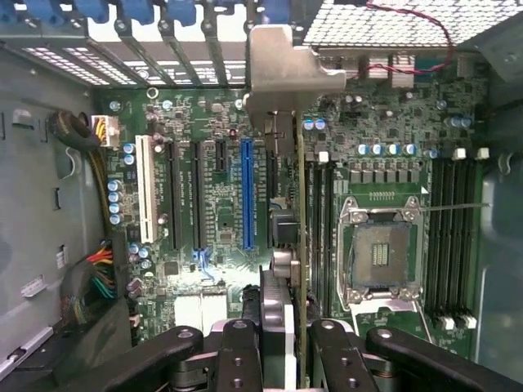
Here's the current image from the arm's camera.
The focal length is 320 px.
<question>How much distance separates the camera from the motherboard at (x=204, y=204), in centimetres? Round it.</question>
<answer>Maybe 27 centimetres.</answer>
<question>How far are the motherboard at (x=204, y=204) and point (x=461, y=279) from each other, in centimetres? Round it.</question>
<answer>Just about 24 centimetres.</answer>
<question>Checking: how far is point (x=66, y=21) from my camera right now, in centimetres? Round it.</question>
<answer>I'd say 15 centimetres.</answer>
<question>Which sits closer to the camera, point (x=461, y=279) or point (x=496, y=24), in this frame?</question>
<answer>Point (x=496, y=24) sits closer.</answer>
